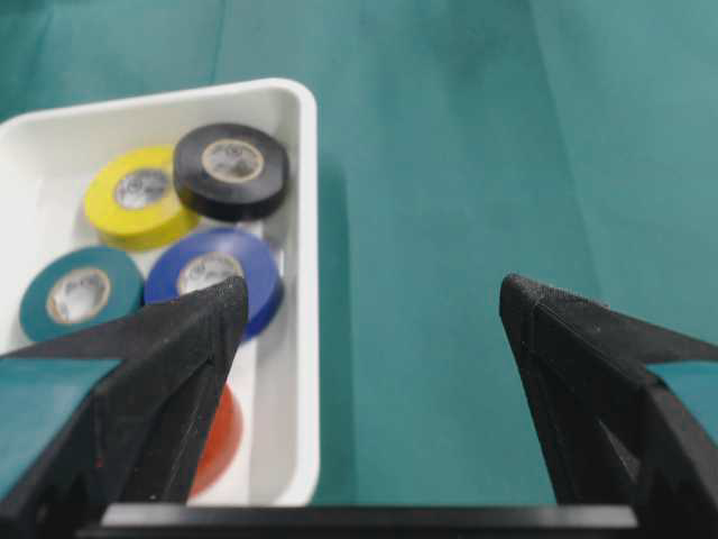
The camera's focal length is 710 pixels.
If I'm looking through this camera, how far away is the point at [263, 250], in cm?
approximately 40.5cm

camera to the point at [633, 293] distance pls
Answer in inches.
approximately 14.9in

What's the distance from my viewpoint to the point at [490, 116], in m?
approximately 0.469m

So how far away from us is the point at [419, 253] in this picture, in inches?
approximately 16.3in

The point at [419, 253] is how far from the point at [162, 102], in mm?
approximately 193mm

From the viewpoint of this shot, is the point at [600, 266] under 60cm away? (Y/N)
Y

